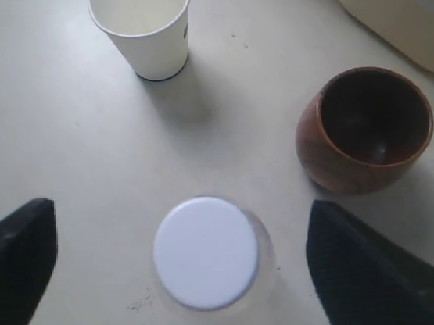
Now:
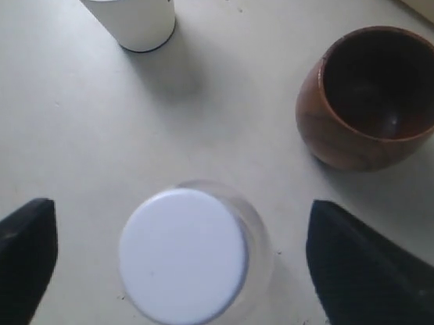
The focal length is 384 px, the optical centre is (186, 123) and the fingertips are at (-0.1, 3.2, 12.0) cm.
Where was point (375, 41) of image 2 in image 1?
[366, 80]
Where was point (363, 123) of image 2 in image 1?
[355, 151]
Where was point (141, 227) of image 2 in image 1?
[173, 227]
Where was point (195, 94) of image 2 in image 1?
[204, 120]
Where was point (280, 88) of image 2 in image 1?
[281, 118]
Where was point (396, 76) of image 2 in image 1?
[384, 110]
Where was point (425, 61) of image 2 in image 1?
[409, 99]
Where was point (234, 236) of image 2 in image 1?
[249, 236]
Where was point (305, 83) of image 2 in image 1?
[304, 113]
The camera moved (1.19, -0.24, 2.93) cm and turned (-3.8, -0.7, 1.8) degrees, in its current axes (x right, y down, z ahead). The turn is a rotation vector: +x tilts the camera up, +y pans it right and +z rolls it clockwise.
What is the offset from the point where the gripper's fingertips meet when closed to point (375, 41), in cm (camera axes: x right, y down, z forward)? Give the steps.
In image 1: (366, 80)
Lens distortion: small
Without the rotation = (366, 80) rotated by (3.8, 0.7, -1.8) degrees = (372, 48)
Disparity in y = 48 - 41 = 7 px, too small to triangulate
Estimated depth ≈ 21.7 cm
Right of the camera = (x - centre x) * depth / focal length = (375 - 186) * 21.7 / 384 = 10.7 cm
Down from the camera = (y - centre y) * depth / focal length = (41 - 123) * 21.7 / 384 = -4.6 cm
From the fingertips = (right, down, depth) - fingertips = (10.7, -4.6, 21.7) - (-0.1, 3.2, 12.0) = (10.8, -7.8, 9.7) cm
Is that point where the fingertips would close? no
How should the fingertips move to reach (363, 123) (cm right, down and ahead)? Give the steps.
In image 1: (355, 151)
Lens distortion: small
Without the rotation = (355, 151) rotated by (3.8, 0.7, -1.8) degrees = (361, 120)
Disparity in y = 120 - 123 = -3 px, too small to triangulate
Estimated depth ≈ 26.0 cm
Right of the camera ≈ 11.8 cm
Down from the camera ≈ 0.0 cm
From the fingertips = (right, down, depth) - fingertips = (11.8, 0.0, 26.0) - (-0.1, 3.2, 12.0) = (11.9, -3.2, 14.0) cm
Is that point where the fingertips would close? no
